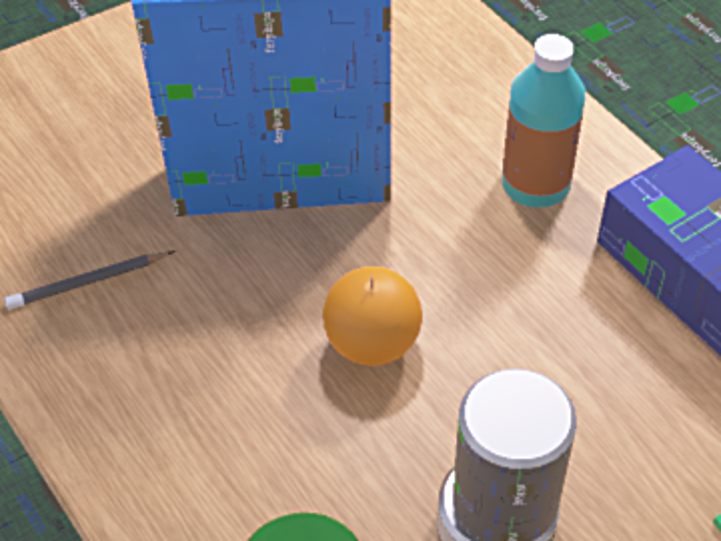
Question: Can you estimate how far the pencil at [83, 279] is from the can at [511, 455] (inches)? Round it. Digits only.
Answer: 17

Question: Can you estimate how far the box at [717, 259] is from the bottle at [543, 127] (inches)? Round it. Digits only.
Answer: 7

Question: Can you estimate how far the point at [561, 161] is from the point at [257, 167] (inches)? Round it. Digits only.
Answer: 10

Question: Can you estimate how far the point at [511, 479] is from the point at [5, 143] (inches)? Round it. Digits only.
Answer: 24

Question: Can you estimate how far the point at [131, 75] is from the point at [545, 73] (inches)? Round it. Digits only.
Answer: 16

